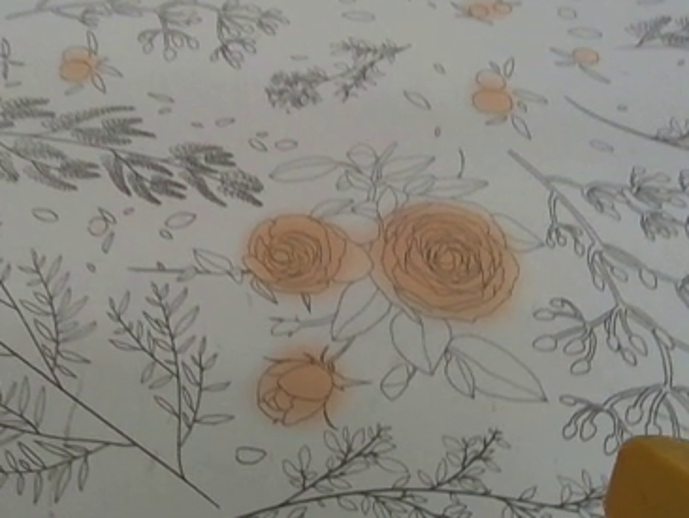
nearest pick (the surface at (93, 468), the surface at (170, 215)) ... The surface at (93, 468).
